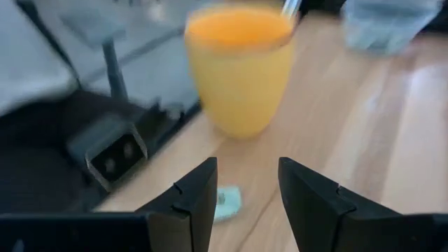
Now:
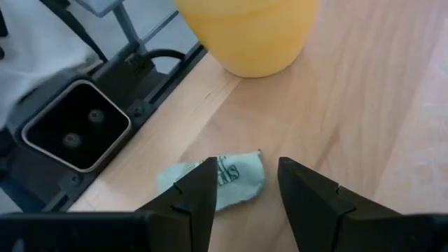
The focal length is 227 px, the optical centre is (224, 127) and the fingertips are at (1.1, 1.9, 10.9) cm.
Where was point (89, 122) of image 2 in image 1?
[123, 151]
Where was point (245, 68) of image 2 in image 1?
[232, 125]
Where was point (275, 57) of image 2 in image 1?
[254, 117]
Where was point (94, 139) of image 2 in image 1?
[122, 164]
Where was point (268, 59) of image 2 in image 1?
[249, 118]
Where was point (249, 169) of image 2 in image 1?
[231, 198]
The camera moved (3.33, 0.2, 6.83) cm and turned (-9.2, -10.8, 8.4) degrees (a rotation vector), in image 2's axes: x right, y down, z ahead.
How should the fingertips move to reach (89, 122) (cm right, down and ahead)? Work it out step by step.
Match in image 1: (123, 151)
Lens distortion: small
Without the rotation = (123, 151) rotated by (9.2, 10.8, -8.4) degrees = (173, 125)
Shift in x = 173 - 89 = 84 px
Pixels from centre = 173 - 224 = -51 px
Depth = (focal length * move right - pixels from centre * move ahead) / shift = (227 * 3.33 - (-51) * 6.83) / 84 = (755.91 - (-348.33)) / 84 = 1104.24 / 84 = 13.1 cm
Right of the camera = (x - centre x) * depth / focal length = (89 - 224) * 13.1 / 227 = -7.8 cm
Down from the camera = (y - centre y) * depth / focal length = (122 - 127) * 13.1 / 227 = -0.3 cm
From the fingertips = (right, down, depth) - fingertips = (-7.8, -0.3, 13.1) - (1.1, 1.9, 10.9) = (-8.9, -2.2, 2.2) cm
Would closing now pinch that exact spot? no
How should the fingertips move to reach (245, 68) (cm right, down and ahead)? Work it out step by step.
Match in image 1: (232, 125)
Lens distortion: small
Without the rotation = (232, 125) rotated by (9.2, 10.8, -8.4) degrees = (273, 83)
Shift in x = 273 - 245 = 28 px
Pixels from centre = 273 - 224 = 49 px
Depth = (focal length * move right - pixels from centre * move ahead) / shift = (227 * 3.33 - 49 * 6.83) / 28 = (755.91 - 334.67) / 28 = 421.24 / 28 = 15.0 cm
Right of the camera = (x - centre x) * depth / focal length = (245 - 224) * 15.0 / 227 = 1.4 cm
Down from the camera = (y - centre y) * depth / focal length = (68 - 127) * 15.0 / 227 = -3.9 cm
From the fingertips = (right, down, depth) - fingertips = (1.4, -3.9, 15.0) - (1.1, 1.9, 10.9) = (0.3, -5.8, 4.1) cm
Would closing now pinch that exact spot? no
